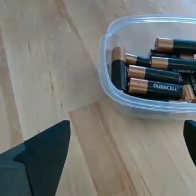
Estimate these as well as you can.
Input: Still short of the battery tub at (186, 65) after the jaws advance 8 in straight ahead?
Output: no
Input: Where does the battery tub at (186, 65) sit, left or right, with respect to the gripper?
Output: Should be right.
